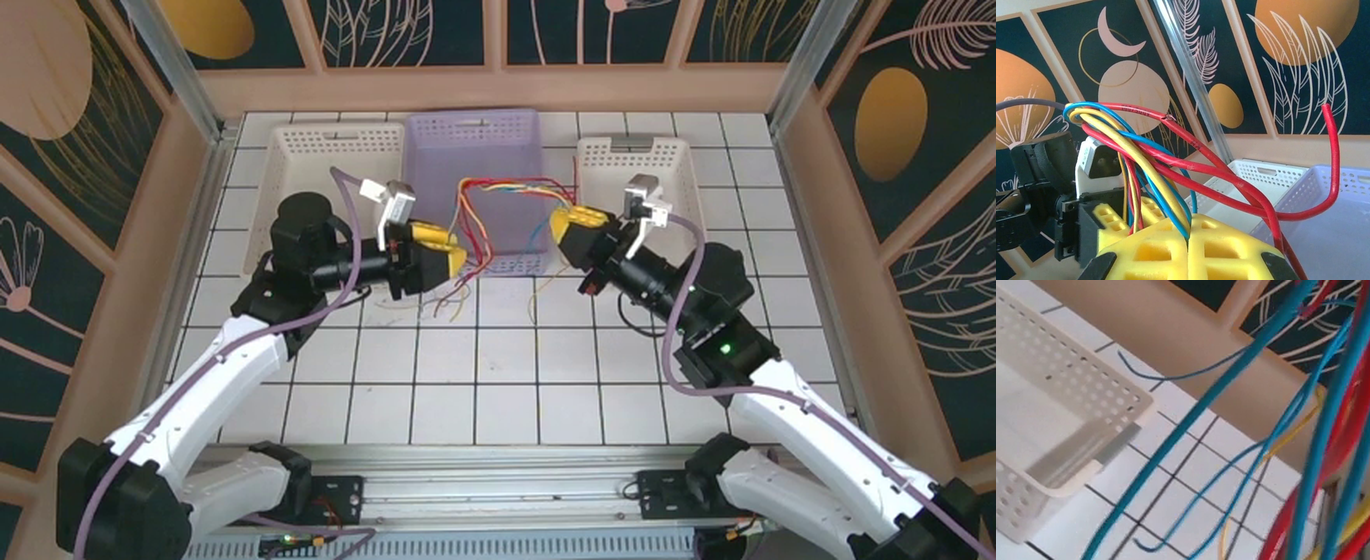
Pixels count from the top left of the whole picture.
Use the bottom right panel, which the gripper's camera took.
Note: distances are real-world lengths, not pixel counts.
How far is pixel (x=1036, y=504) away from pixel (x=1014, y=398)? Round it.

21 cm

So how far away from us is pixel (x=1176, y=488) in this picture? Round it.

58 cm

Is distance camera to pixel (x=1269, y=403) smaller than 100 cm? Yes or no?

Yes

